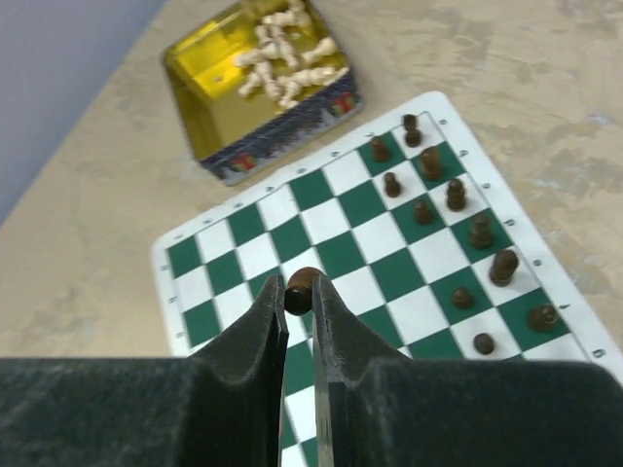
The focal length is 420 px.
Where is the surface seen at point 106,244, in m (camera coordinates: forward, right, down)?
(0.474, -0.233, 0.013)

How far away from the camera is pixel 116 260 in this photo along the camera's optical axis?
0.461 meters

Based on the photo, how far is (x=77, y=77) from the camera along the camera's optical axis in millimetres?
569

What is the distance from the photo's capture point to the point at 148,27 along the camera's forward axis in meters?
0.587

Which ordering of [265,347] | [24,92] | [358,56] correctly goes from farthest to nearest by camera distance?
[24,92] → [358,56] → [265,347]

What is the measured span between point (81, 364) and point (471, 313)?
1.077 ft

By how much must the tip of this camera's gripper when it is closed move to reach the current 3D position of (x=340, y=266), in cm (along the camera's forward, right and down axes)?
(22.4, 2.9, 1.1)

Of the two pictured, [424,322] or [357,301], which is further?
[357,301]

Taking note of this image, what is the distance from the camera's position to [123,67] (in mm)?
571

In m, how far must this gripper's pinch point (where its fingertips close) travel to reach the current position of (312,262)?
0.233

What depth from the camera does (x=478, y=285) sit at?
1.085 ft

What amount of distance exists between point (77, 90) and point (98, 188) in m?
0.168

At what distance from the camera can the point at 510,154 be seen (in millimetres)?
359

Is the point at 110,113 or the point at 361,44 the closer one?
the point at 361,44

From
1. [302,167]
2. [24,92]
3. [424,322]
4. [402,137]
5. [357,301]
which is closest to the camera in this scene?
[424,322]

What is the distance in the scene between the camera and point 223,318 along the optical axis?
393mm

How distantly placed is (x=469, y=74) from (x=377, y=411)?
42.3 centimetres

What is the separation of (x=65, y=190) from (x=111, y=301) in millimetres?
180

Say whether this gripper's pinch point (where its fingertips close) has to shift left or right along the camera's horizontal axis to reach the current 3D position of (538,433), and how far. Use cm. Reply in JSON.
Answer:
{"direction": "right", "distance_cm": 2.1}

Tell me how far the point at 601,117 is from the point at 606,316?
0.162 metres

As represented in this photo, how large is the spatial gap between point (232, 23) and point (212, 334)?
0.339 meters

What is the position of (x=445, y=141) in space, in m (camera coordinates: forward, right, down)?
(0.381, 0.119, -0.082)

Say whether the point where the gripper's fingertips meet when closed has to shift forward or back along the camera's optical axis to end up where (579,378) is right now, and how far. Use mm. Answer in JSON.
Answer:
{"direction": "back", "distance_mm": 116}

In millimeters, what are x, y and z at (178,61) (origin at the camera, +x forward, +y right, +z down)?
(475, -150, -194)

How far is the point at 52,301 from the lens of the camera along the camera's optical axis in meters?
0.473

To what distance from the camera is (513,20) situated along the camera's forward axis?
402mm
